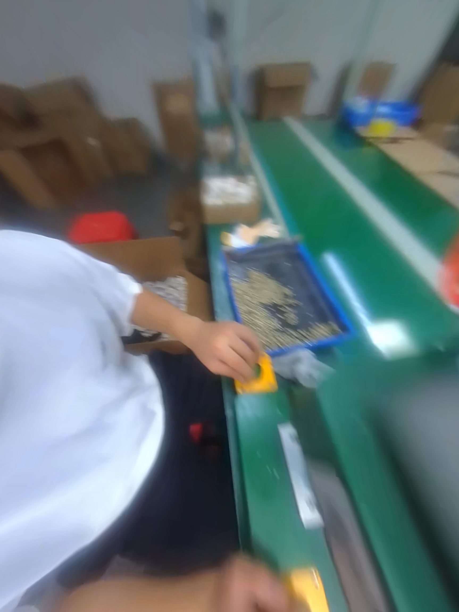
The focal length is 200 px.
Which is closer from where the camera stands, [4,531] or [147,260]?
[4,531]

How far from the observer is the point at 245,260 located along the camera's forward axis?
593 mm

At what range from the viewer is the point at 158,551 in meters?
0.313

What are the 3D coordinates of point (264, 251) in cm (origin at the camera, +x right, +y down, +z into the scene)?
(10.5, -16.3, 59.4)

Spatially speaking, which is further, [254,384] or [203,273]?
[203,273]

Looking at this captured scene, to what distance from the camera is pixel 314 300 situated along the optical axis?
499 millimetres

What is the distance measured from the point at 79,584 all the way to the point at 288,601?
0.307 metres

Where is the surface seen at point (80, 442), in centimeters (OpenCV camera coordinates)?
(-18.9, 17.2, 24.9)

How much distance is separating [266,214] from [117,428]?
0.765 meters

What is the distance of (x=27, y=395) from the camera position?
18.7 cm

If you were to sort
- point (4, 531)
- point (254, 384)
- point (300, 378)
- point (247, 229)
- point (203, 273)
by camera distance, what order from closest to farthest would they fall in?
point (4, 531)
point (254, 384)
point (300, 378)
point (247, 229)
point (203, 273)

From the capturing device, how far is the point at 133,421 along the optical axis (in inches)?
14.36

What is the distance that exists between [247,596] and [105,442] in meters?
0.245

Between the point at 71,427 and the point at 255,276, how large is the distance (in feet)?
1.557

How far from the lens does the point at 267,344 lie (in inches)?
16.97

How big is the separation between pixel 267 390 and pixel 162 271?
4.431 ft

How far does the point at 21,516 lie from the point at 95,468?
0.097 m

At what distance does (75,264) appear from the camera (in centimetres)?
24.4

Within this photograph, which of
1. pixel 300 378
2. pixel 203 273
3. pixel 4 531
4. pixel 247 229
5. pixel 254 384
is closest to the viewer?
pixel 4 531

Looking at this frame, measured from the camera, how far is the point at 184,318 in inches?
15.59

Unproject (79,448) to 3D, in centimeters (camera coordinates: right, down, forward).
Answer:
(-18.9, 18.0, 24.7)

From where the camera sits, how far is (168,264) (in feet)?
4.848
